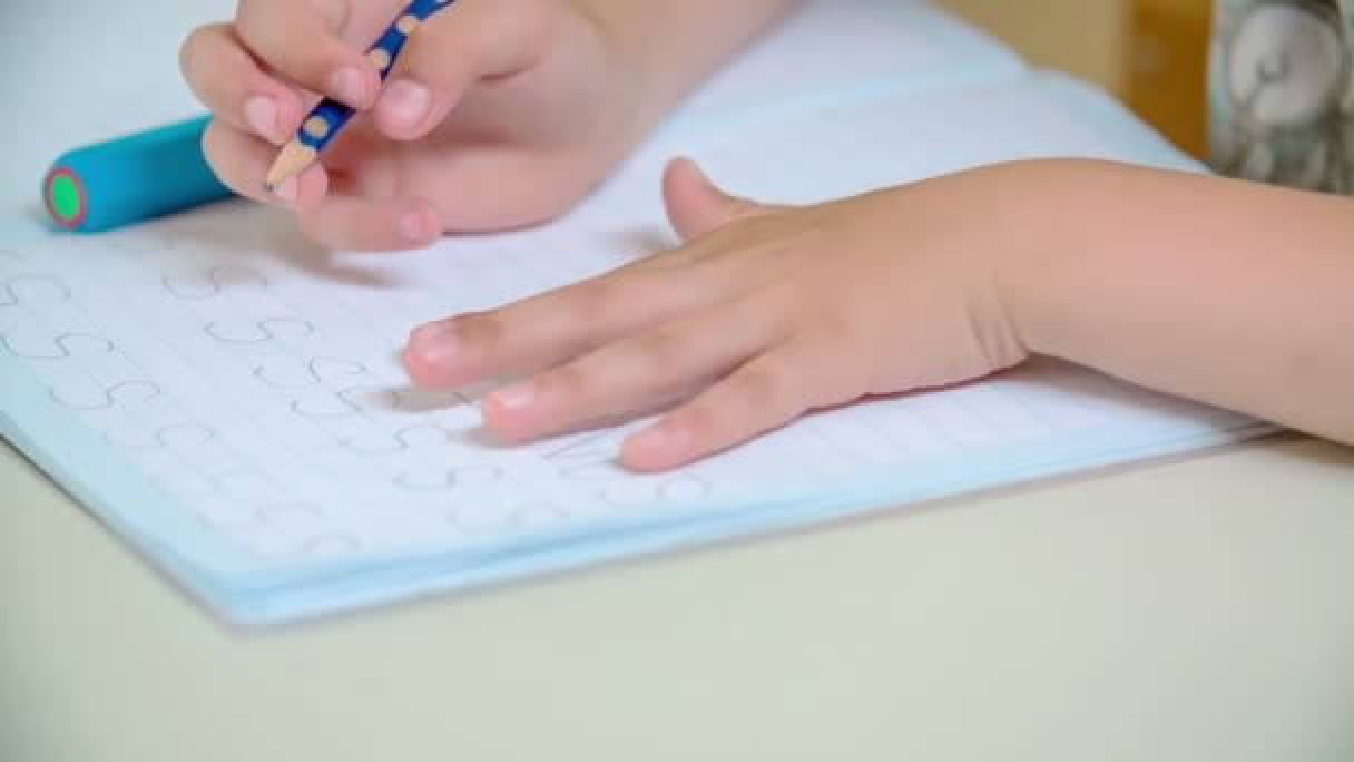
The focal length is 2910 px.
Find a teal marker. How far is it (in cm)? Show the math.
Position in the image: (132, 179)
Edge pixels: (43, 199), (205, 161)
Size in the image = √((205 - 43)² + (199 - 161)²) = 166 px
Physical size ≈ 3.8 cm
Distance = focal length · physical size / size in the image = 2910 · 3.8 / 166 = 66.6 cm
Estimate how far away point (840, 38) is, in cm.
76.3
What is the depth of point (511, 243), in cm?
65.9
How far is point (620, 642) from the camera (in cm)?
50.8
